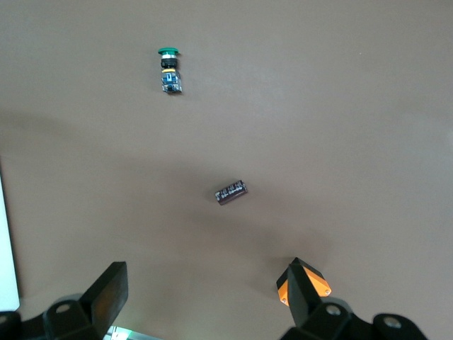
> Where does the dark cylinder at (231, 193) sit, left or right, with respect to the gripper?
right
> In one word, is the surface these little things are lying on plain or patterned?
Plain
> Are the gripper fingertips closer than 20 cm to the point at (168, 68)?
no
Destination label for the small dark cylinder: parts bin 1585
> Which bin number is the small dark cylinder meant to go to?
Parts bin 1585
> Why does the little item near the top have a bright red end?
Its end is actually green, not red.
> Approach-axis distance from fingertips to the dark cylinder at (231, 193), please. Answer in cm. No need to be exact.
39 cm
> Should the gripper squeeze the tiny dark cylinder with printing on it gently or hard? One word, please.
Gently
